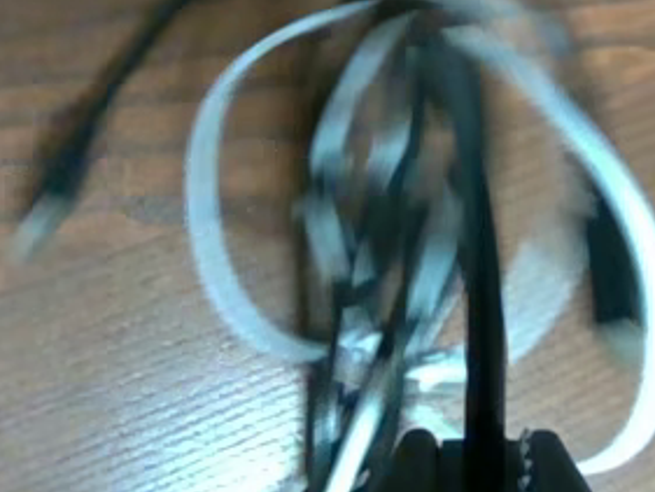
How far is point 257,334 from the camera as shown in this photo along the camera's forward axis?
239mm

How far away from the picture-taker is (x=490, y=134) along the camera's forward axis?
0.805 feet

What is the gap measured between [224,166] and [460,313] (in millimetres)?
86

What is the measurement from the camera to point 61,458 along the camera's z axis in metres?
0.234

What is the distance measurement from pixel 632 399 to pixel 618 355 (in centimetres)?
1.8

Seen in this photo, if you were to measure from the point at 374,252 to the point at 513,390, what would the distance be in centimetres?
6.9

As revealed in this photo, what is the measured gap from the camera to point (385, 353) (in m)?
0.241

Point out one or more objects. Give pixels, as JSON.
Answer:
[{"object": "black cord", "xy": [481, 252]}]

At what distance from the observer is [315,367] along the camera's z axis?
24.2 centimetres

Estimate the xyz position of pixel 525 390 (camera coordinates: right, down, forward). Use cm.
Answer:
(6.8, 5.0, 25.4)

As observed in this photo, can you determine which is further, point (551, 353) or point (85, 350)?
point (551, 353)

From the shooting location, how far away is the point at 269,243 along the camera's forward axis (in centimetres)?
23.8

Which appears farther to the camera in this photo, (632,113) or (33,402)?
(632,113)

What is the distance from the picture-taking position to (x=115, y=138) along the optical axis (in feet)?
0.753

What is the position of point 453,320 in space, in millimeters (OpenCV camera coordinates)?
(41, 24, 244)

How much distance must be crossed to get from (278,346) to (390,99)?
0.275 ft

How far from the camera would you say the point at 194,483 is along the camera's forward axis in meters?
0.240
